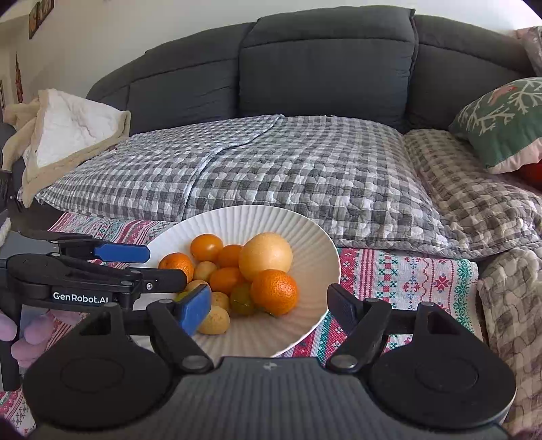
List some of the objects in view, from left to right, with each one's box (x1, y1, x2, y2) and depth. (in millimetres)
patterned tablecloth: [0, 214, 481, 434]; 208 mm
gray checkered quilt: [37, 115, 542, 258]; 294 mm
dark gray sofa: [87, 6, 535, 134]; 529 mm
white fluted bowl: [134, 205, 340, 361]; 223 mm
small beige round fruit: [193, 261, 217, 282]; 242 mm
small beige round fruit: [197, 305, 230, 335]; 181 mm
small beige round fruit: [211, 291, 230, 311]; 209 mm
green round fruit: [230, 283, 256, 316]; 204 mm
large yellow-orange fruit: [239, 233, 293, 281]; 214 mm

